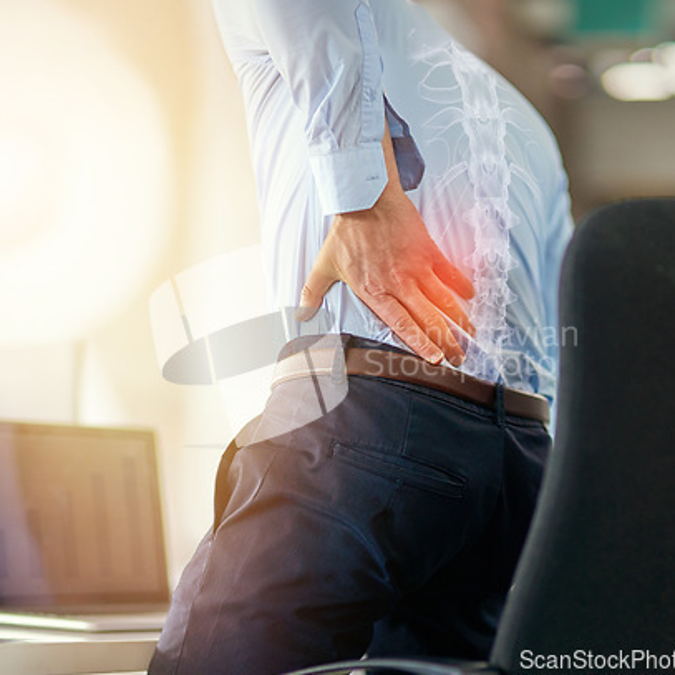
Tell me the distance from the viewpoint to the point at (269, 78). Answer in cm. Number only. 177.3
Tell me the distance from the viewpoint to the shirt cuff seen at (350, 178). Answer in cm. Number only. 166.2
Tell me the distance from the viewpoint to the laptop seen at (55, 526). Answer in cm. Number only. 238.2
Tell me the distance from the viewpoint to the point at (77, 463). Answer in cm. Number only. 244.1
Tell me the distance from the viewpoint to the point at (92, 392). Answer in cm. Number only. 289.9
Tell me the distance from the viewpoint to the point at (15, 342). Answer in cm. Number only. 284.2
